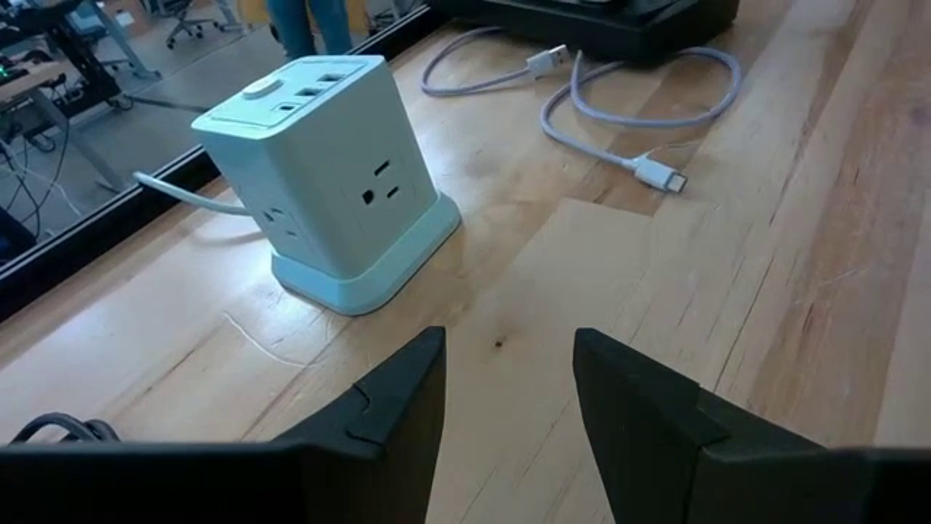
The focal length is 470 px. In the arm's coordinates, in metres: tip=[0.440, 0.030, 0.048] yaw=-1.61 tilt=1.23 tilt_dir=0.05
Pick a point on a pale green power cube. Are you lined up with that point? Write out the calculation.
Pale green power cube: at (333, 173)
Going straight down, the gripper lands at: (544, 459)
Offset right in the picture: about -0.062 m
Offset up in the picture: about 0.092 m
Picture right, in the arm's axes = (cos(yaw), sin(yaw)) = (cos(-1.61), sin(-1.61)) = (-0.039, -0.999)
Picture up, in the arm's axes = (-sin(yaw), cos(yaw)) = (0.999, -0.039)
Move = offset right * picture right + offset up * picture up = -0.062 * (-0.039, -0.999) + 0.092 * (0.999, -0.039) = (0.094, 0.058) m
Goal = tip + move = (0.440, 0.030) + (0.094, 0.058) = (0.534, 0.088) m
Distance to move = sqrt(0.094^2 + 0.058^2) = 0.110 m
Lined up (within 0.02 m)? 0.110 >= 0.02, so no
